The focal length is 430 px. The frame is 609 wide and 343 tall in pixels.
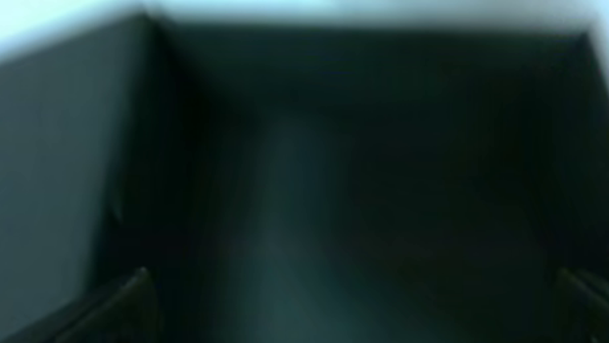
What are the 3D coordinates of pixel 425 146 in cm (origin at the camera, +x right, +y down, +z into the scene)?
(6.5, -1.4, 22.5)

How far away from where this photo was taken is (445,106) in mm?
215

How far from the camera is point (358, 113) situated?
0.222m

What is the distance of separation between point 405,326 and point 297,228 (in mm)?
67

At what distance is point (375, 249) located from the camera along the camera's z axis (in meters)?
0.206

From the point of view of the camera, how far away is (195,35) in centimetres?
19.0

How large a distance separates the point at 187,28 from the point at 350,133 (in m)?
0.094

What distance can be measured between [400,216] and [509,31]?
0.100 m

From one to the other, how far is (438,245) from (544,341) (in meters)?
0.063

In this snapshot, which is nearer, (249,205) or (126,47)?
(126,47)

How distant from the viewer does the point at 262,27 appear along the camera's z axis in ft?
0.603

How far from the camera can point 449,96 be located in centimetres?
20.9

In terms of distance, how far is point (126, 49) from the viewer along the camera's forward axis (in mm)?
192

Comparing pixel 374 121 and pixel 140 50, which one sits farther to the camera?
pixel 374 121

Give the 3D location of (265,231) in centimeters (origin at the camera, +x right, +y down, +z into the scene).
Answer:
(-1.8, 2.8, 20.9)

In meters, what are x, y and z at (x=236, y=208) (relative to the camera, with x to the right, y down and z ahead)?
(-0.032, 0.017, 0.212)

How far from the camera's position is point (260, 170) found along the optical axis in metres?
0.219

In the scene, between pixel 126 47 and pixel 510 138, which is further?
pixel 510 138

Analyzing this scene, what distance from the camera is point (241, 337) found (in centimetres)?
19.3

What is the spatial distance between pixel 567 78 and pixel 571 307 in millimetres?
145
